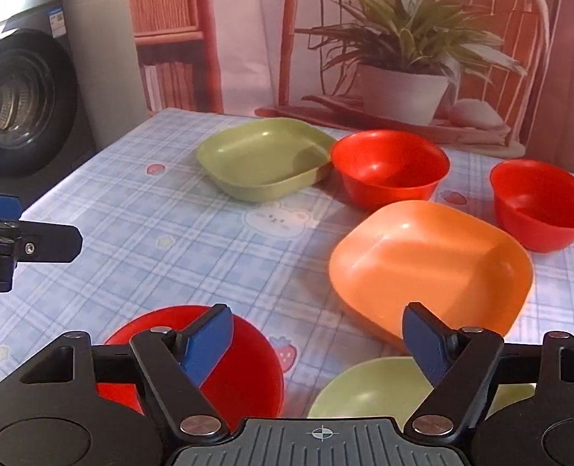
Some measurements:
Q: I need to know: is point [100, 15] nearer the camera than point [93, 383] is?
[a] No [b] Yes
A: [a]
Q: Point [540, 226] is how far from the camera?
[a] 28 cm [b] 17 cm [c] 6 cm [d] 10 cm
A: [a]
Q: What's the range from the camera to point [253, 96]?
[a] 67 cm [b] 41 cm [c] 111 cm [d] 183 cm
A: [a]
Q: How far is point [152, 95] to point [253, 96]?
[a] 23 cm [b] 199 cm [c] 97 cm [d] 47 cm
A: [a]
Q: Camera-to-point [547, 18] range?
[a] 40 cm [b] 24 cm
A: [a]
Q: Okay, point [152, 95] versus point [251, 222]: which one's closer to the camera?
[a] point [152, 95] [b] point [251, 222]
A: [b]
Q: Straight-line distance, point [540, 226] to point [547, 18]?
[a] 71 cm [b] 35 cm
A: [b]
